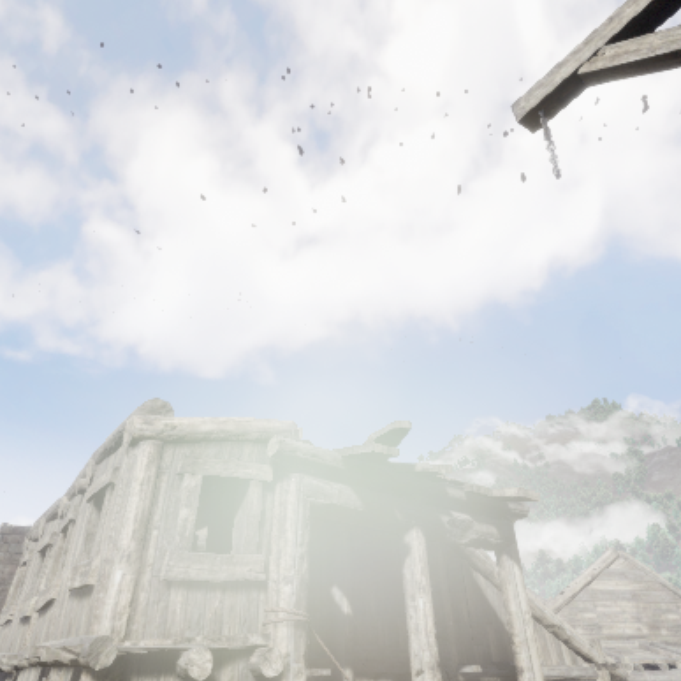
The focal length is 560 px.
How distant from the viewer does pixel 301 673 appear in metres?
6.69

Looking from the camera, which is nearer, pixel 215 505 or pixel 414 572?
pixel 414 572

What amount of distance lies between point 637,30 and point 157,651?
7.13 metres

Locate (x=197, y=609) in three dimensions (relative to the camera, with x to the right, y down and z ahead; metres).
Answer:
(-1.71, 3.25, 6.58)

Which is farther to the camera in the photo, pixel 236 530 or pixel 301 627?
pixel 236 530

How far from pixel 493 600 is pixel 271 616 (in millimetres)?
6970

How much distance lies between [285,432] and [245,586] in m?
2.22

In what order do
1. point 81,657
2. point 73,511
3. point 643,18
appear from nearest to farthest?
1. point 643,18
2. point 81,657
3. point 73,511

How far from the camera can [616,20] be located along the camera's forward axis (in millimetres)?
3717

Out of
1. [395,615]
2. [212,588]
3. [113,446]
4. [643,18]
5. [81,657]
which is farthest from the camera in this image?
[395,615]

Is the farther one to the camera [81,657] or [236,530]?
[236,530]

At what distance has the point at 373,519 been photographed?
844 cm

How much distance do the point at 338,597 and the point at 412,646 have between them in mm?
2131

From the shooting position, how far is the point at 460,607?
11438mm

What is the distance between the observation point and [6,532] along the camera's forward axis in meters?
23.9

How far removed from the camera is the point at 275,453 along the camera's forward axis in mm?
7745

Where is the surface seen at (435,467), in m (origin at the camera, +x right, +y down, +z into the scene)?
(1.39, 1.90, 8.24)

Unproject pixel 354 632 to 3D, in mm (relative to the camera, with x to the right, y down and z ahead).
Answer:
(238, 5222, 9777)

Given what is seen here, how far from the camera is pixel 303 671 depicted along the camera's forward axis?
6718 mm

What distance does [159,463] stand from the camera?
7.10 m

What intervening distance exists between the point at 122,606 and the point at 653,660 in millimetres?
17223

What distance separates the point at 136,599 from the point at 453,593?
291 inches

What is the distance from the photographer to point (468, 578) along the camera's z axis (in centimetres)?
1189
